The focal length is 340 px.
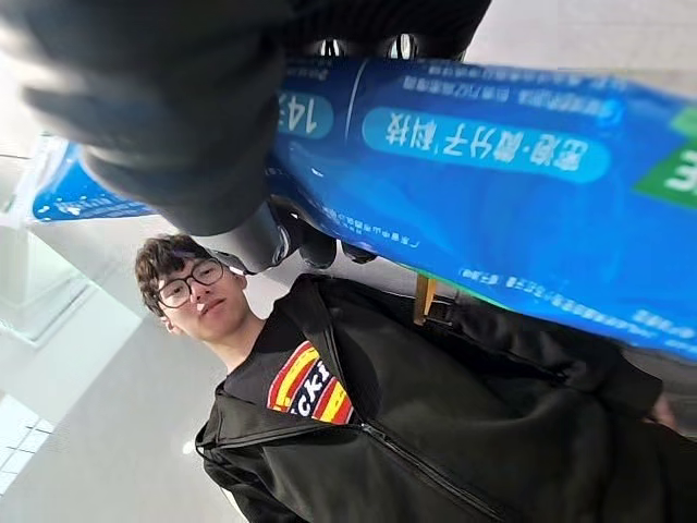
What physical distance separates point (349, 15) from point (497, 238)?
60 mm

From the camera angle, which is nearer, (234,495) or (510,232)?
(510,232)

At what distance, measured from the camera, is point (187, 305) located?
1.838 feet

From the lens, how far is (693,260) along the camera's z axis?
7.4 centimetres

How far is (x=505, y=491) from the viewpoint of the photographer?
290mm

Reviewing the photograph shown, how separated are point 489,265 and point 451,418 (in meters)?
0.298

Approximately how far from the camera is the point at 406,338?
413 mm

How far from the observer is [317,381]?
16.84 inches

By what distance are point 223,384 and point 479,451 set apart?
418mm

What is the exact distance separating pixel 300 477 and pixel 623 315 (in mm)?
405

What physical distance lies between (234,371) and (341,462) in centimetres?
24.0

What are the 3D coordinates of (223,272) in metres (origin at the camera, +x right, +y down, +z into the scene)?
(-0.188, -0.008, 0.596)

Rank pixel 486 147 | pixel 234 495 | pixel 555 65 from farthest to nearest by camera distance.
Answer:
pixel 234 495, pixel 555 65, pixel 486 147

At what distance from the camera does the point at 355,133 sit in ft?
0.270

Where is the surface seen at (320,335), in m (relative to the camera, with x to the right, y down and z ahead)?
(-0.015, 0.076, 0.453)

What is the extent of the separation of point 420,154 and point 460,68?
0.060ft

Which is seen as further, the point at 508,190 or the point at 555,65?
the point at 555,65

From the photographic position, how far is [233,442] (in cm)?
46.9

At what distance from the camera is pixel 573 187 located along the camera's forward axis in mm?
70

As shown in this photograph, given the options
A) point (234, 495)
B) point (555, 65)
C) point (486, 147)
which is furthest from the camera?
point (234, 495)

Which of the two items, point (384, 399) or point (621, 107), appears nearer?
point (621, 107)

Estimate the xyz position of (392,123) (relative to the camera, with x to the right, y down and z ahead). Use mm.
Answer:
(14, -35, 78)

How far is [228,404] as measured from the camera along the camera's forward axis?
50.5 centimetres
